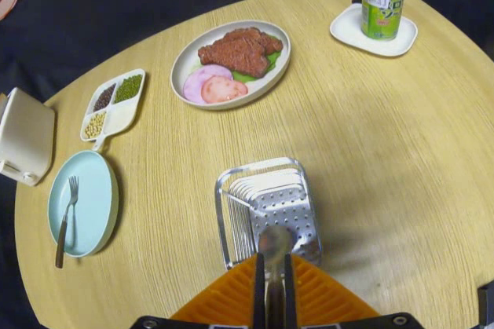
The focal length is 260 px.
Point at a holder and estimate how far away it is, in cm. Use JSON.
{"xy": [267, 207], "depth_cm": 29.3}
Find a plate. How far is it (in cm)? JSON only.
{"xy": [94, 207], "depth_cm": 36.0}
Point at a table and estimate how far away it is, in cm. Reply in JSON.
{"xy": [393, 161], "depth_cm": 29.5}
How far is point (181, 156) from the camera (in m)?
0.365
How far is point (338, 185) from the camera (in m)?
0.301
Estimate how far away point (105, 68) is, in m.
0.558
